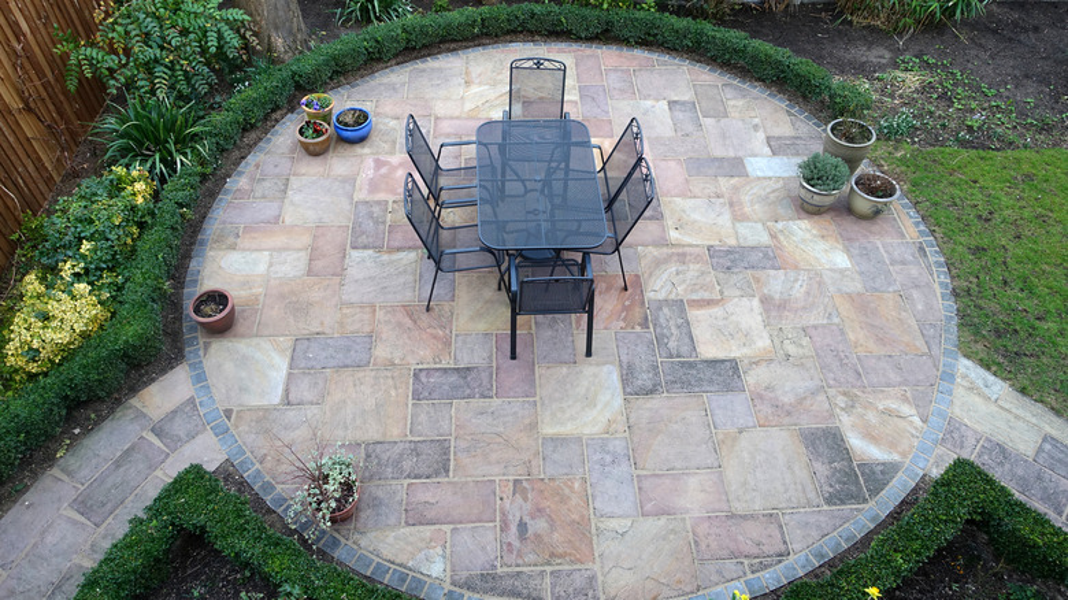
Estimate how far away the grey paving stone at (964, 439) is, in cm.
450.4
